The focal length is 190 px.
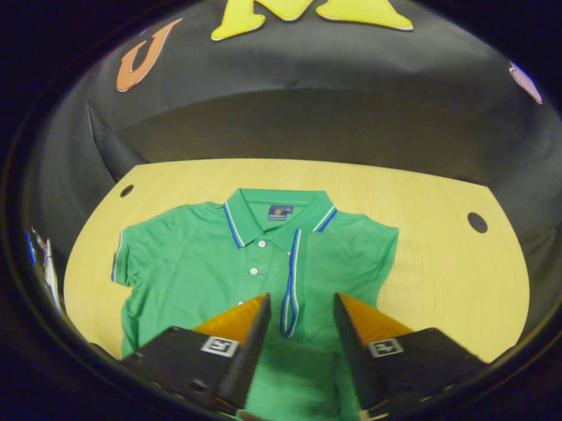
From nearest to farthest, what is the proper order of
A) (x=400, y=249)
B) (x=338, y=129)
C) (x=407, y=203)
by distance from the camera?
(x=400, y=249), (x=407, y=203), (x=338, y=129)

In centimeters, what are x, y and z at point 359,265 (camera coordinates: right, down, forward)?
(9.2, 7.5, 20.0)

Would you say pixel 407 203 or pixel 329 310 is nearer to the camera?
pixel 329 310

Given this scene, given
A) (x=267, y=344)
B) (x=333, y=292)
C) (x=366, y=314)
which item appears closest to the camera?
(x=366, y=314)

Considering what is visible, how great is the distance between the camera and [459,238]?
19.4 centimetres

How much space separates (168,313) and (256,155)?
37.5 centimetres

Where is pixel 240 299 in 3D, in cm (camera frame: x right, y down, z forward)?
(-4.8, 11.2, 18.5)

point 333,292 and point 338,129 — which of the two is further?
point 338,129

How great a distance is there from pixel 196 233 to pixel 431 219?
0.376m

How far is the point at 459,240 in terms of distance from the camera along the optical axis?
0.633 feet

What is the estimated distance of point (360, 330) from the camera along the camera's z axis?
78 millimetres

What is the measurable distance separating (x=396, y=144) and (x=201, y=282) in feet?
1.320

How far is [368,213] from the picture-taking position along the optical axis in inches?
10.37

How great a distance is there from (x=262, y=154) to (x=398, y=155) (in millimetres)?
286

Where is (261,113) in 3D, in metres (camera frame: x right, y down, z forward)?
(-0.040, -0.196, 0.294)

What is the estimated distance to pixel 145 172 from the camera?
46.0 centimetres

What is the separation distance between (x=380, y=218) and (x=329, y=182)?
0.389ft

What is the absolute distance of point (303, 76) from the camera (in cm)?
21.3

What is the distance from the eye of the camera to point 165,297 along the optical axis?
0.186 metres

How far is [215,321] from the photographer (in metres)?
0.093

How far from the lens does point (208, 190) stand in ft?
1.124

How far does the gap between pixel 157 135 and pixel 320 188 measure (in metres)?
0.451

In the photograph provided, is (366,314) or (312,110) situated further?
(312,110)
